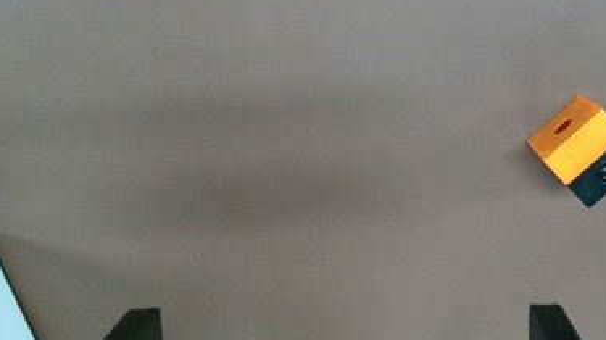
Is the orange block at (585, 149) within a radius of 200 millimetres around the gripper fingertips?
No.
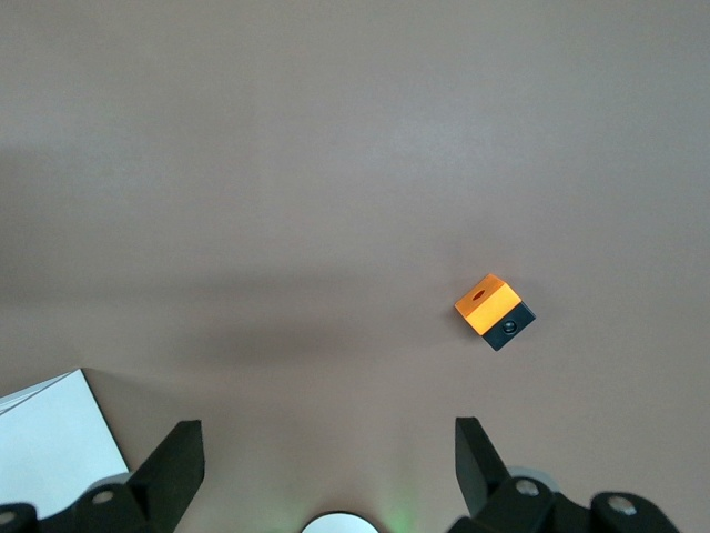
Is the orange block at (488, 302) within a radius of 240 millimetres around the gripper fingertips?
No.
